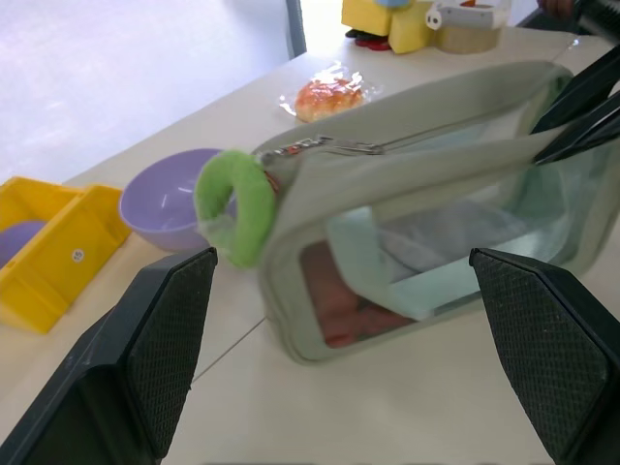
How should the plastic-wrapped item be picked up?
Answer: Grip it gently so the soft-looking contents aren't crushed.
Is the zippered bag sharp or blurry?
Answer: Somewhat blurry
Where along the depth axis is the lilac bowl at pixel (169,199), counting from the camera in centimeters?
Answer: 42.9 centimetres.
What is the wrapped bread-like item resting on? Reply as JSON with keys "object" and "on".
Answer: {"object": "wrapped bread-like item", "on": "table"}
